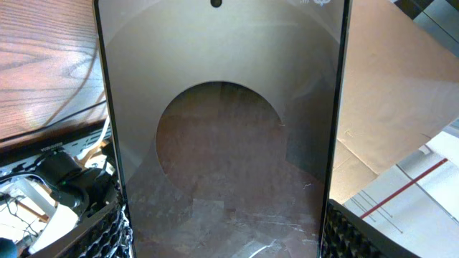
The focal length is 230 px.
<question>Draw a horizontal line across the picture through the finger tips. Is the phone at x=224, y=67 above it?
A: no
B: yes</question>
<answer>B</answer>
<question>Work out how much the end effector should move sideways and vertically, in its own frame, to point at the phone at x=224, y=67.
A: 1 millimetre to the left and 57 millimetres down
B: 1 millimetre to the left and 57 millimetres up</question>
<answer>B</answer>
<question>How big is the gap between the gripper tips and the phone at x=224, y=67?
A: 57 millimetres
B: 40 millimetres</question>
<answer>A</answer>
